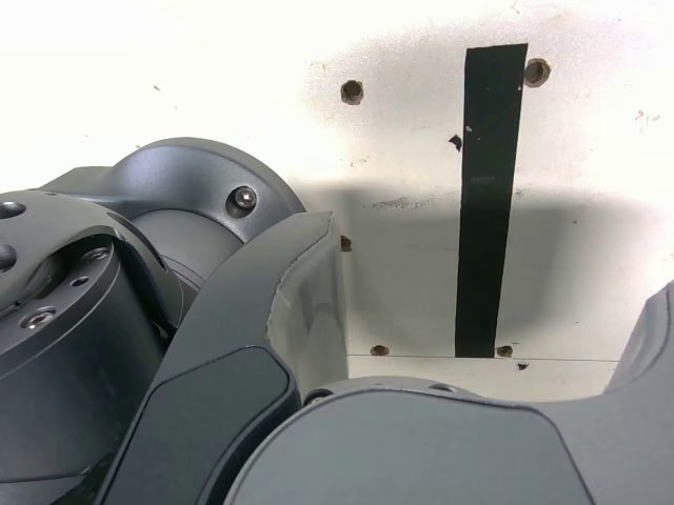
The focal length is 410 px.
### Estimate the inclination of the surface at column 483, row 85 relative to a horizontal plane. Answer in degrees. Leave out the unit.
0

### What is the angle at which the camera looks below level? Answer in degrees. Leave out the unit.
56

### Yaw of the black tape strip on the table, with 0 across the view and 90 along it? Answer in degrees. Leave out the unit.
83

